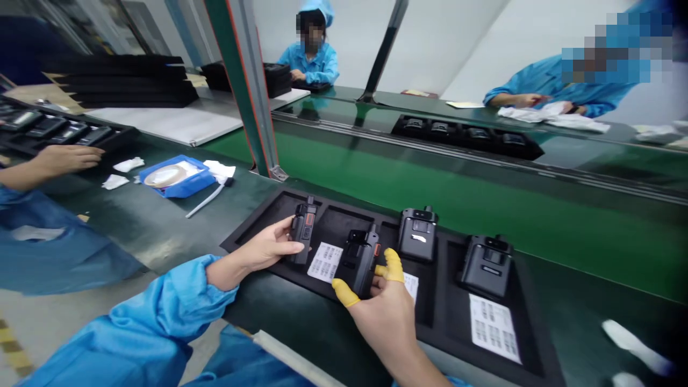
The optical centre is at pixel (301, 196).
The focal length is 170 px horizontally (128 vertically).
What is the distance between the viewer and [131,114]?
729 mm

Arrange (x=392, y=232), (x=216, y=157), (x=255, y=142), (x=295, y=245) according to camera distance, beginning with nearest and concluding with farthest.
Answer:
1. (x=295, y=245)
2. (x=392, y=232)
3. (x=255, y=142)
4. (x=216, y=157)

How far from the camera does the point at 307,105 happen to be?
5.034ft

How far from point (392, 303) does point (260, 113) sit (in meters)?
0.429

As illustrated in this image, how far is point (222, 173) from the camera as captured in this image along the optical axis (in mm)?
495

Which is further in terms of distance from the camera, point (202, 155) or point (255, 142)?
point (202, 155)

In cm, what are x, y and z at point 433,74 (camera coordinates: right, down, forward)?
(144.2, -176.6, 189.5)

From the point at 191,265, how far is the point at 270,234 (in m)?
0.126

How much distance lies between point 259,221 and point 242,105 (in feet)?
0.961

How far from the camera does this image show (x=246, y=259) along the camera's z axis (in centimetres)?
24.7

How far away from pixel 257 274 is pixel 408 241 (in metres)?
0.286

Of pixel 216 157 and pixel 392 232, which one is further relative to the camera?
pixel 216 157

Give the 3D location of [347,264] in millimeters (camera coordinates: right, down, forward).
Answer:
(69, 136, 259)

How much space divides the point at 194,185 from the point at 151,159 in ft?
0.987

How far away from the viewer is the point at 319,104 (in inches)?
62.50

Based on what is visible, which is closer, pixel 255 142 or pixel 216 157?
pixel 255 142

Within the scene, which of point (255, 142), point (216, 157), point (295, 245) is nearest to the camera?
point (295, 245)

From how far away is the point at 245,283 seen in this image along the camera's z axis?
1.010ft

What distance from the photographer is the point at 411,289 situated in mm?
283

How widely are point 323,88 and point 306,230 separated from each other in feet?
4.282

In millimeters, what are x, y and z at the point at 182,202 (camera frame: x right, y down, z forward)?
(-309, 20, 447)

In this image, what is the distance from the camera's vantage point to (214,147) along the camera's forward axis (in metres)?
0.633

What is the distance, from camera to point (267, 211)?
15.22 inches
